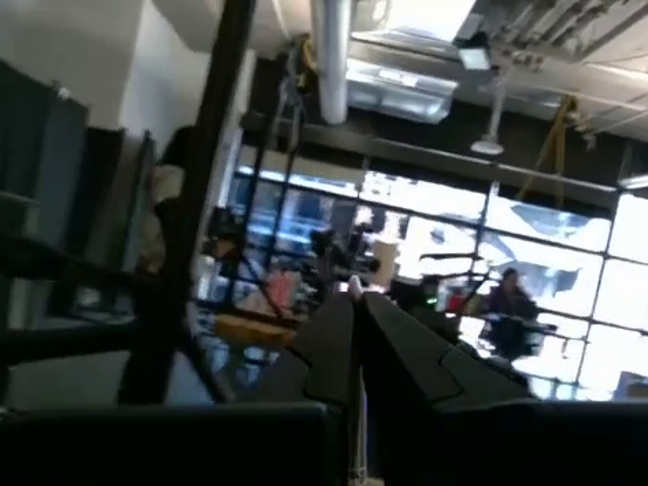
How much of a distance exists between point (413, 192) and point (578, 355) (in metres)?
2.188

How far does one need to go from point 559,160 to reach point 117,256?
4.092 meters

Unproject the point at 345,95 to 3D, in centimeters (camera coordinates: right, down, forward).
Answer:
(20.7, -140.0, 420.9)

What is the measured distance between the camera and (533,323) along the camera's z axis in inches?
152.13

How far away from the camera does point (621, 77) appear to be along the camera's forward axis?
330.7 centimetres

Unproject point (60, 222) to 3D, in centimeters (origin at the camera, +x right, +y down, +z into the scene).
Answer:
(-193.3, -15.1, 324.9)

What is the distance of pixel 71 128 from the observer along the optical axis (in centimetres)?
314.9

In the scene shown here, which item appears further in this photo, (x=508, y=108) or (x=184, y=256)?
(x=508, y=108)

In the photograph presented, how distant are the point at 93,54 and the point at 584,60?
3.654 meters

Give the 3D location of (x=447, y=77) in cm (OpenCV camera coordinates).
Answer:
(102.3, -137.6, 368.3)

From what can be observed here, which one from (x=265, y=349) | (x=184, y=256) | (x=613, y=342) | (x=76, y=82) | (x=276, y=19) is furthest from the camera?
(x=613, y=342)

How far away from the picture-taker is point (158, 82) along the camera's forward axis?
3.851m

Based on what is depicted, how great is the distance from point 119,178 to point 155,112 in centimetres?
73.3

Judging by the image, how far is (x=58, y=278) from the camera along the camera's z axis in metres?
0.622

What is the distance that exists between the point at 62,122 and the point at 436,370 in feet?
11.740

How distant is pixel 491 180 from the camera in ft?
14.331

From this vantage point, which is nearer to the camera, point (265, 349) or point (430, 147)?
point (265, 349)

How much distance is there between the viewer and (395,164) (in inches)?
176.16

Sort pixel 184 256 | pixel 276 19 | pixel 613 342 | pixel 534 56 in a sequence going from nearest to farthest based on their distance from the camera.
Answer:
pixel 184 256 → pixel 534 56 → pixel 276 19 → pixel 613 342

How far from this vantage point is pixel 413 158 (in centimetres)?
444.9

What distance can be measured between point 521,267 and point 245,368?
3520 millimetres

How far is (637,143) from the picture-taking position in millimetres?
4234

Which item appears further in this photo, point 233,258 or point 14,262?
point 233,258
